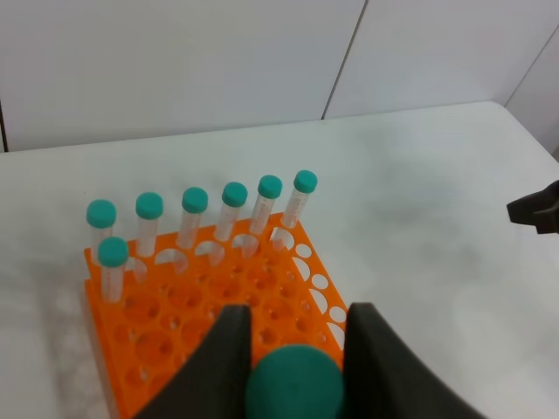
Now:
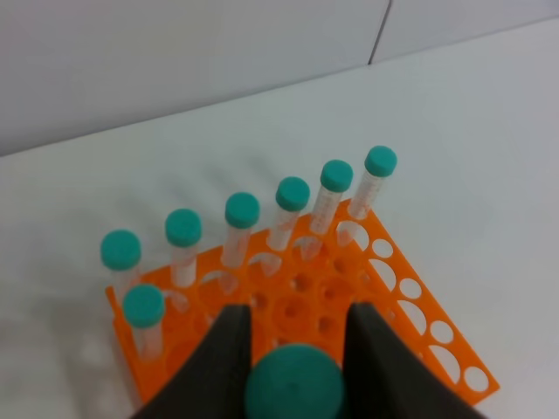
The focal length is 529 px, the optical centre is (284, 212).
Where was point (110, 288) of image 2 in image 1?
[87, 249]
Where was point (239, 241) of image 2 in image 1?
[191, 227]
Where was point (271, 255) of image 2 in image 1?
[216, 244]
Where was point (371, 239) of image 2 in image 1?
[296, 243]
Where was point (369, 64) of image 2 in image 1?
[321, 119]
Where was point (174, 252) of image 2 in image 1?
[140, 225]
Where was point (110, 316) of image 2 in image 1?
[82, 280]
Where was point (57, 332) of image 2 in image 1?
[38, 285]
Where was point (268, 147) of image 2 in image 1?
[228, 171]
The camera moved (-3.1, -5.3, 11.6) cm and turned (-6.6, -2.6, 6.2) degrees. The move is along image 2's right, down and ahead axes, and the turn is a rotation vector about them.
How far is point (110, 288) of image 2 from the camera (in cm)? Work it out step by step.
Match in image 1: (87, 249)
Lens distortion: small
Without the rotation = (87, 249) rotated by (6.6, 2.6, -6.2) degrees = (116, 207)
Disparity in y = 207 - 288 = -81 px
Pixels from centre = 207 - 212 = -5 px
Depth = (focal length * move down - pixels from centre * move ahead) / disparity = (529 * (-5.3) - (-5) * 11.6) / (-81) = (-2803.7 - (-58)) / (-81) = -2745.7 / (-81) = 33.9 cm
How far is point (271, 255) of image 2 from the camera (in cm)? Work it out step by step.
Match in image 1: (216, 244)
Lens distortion: small
Without the rotation = (216, 244) rotated by (6.6, 2.6, -6.2) degrees = (241, 189)
Disparity in y = 189 - 255 = -66 px
Pixels from centre = 189 - 212 = -23 px
Depth = (focal length * move down - pixels from centre * move ahead) / disparity = (529 * (-5.3) - (-23) * 11.6) / (-66) = (-2803.7 - (-266.8)) / (-66) = -2536.9 / (-66) = 38.4 cm
